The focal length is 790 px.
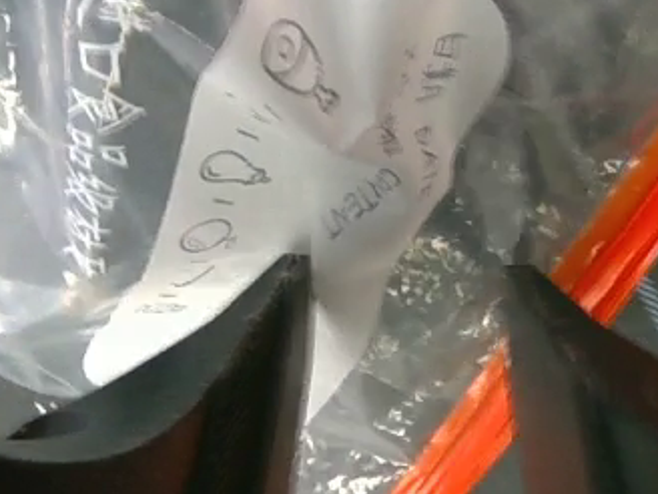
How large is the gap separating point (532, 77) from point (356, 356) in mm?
61

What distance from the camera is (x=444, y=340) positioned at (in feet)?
0.486

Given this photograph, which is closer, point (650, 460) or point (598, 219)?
point (650, 460)

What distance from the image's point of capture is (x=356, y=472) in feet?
0.552

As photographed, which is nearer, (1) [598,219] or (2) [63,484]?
(2) [63,484]

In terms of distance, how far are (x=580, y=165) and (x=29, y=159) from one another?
9.7 centimetres

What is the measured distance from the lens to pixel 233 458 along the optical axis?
8.6 cm

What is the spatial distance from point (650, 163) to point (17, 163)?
0.361 ft

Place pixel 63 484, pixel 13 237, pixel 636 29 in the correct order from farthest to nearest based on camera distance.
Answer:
pixel 13 237, pixel 636 29, pixel 63 484

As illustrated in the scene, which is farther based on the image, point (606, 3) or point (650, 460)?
point (606, 3)

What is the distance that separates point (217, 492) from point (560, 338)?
44 mm

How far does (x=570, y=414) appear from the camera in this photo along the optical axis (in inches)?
3.31

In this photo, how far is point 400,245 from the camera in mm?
139

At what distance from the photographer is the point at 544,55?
0.128 metres

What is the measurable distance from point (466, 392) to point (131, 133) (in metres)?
0.080

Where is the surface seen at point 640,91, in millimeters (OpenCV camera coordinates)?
(52, -26, 126)

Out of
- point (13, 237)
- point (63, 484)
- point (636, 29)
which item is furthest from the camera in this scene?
point (13, 237)

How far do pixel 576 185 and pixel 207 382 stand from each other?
8.0cm

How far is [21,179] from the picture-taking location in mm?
146

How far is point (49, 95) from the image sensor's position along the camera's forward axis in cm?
13.8

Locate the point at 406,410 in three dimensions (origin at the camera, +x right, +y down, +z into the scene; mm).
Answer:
(16, 32, 159)

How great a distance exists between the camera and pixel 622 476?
0.064 meters

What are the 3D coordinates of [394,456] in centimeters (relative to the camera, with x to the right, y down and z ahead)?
(1.4, 4.3, 16.7)
